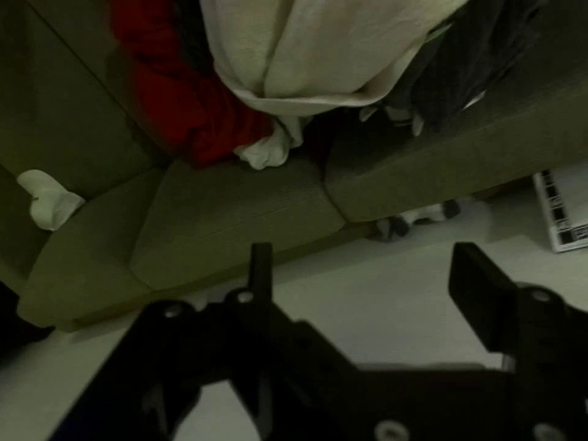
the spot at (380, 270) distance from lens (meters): 0.90
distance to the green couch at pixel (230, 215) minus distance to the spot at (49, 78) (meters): -0.27
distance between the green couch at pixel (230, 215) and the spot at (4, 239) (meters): 0.93
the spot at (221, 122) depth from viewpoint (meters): 0.87
